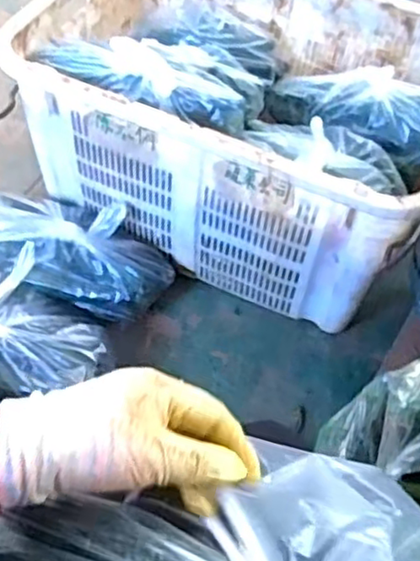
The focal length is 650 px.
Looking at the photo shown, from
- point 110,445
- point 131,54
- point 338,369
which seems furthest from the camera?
point 338,369

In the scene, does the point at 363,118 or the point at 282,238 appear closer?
the point at 282,238

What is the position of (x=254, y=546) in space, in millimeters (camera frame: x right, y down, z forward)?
(23, 138, 331)

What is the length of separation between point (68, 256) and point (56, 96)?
240 millimetres

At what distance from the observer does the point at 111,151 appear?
3.300 ft

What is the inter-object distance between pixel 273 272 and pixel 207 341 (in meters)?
0.159

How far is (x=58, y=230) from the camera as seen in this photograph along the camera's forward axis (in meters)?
1.064

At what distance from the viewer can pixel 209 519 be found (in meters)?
0.355

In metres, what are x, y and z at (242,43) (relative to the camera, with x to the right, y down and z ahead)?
(0.057, -0.416, 1.178)

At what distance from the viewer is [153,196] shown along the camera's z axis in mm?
1038

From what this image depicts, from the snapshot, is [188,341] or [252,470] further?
[188,341]

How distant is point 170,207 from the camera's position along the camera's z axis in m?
1.040

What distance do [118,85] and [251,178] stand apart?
24.1cm

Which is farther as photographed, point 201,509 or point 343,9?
point 343,9

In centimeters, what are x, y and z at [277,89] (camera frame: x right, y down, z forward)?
(11.9, -33.3, 117.1)

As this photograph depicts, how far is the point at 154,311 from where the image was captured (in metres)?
1.111

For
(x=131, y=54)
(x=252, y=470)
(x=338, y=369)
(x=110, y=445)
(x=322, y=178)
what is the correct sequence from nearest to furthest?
(x=110, y=445) → (x=252, y=470) → (x=322, y=178) → (x=131, y=54) → (x=338, y=369)

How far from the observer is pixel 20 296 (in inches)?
41.40

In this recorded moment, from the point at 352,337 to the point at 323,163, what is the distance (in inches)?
12.89

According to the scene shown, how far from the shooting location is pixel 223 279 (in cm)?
113.0

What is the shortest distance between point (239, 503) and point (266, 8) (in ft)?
3.500

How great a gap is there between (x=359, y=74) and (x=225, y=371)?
0.551m

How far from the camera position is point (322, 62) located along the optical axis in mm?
1237
